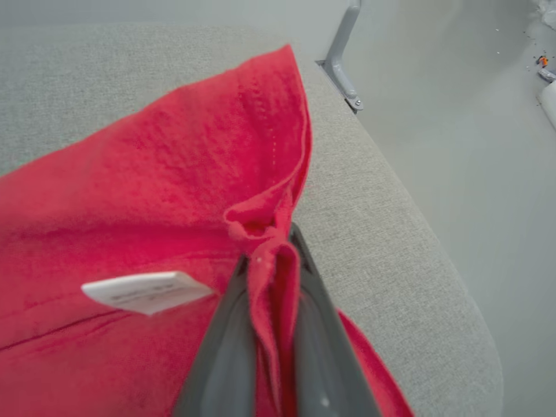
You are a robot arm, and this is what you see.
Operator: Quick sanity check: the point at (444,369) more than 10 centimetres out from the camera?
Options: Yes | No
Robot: Yes
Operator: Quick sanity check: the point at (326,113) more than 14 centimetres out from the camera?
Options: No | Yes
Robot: Yes
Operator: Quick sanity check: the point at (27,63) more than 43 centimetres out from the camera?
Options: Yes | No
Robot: No
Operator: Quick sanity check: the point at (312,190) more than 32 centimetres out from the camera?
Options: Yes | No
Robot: No
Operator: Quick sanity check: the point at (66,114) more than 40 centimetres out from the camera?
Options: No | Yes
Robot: No
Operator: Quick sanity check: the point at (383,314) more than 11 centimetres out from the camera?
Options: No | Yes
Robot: Yes
